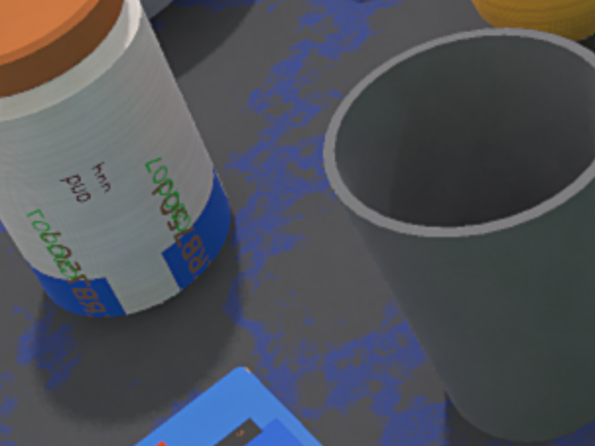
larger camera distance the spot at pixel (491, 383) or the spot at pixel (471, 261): spot at pixel (491, 383)
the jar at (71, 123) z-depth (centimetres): 39
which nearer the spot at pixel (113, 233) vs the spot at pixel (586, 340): spot at pixel (586, 340)
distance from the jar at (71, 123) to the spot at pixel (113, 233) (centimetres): 5
